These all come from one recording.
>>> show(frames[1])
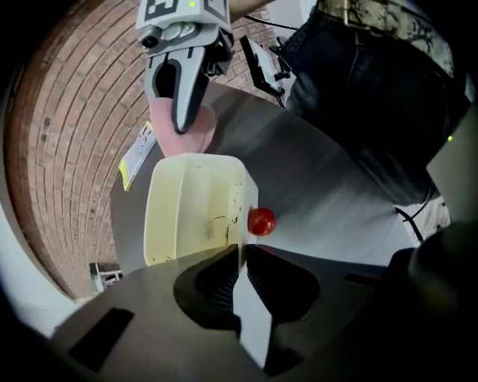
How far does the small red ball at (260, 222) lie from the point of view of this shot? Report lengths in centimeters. 11.9 cm.
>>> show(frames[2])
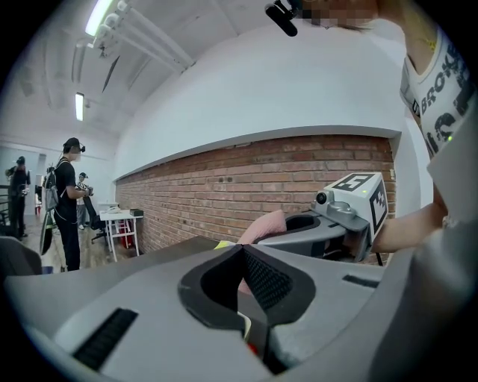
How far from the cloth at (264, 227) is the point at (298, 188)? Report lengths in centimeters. 56.2 cm.
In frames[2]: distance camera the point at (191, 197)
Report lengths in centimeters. 94.3 cm.
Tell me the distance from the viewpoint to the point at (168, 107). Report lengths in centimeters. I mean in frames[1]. 10.0 cm.
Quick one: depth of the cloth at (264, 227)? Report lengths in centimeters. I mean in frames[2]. 12.6 cm.
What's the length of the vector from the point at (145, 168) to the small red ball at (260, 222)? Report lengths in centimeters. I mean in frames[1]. 41.1 cm.
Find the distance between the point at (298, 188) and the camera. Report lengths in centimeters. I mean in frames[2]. 59.7 cm.
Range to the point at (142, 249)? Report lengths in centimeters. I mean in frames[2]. 152.0 cm.
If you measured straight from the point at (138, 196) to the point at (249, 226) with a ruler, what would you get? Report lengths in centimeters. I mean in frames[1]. 39.4 cm.
